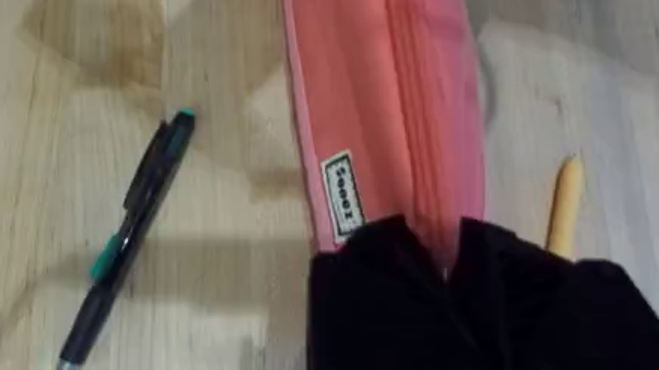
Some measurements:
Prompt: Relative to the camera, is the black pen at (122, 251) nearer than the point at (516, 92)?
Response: Yes

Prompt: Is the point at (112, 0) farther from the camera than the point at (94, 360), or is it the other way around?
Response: The point at (112, 0) is further.

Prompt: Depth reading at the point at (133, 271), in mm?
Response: The depth is 257 millimetres.

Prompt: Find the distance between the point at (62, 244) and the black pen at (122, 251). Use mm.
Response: It comes to 31 millimetres.

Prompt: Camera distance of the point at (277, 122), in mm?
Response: 282 millimetres from the camera.

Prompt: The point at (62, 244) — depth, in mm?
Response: Its depth is about 257 millimetres.

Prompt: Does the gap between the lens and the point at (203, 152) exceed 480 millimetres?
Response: No

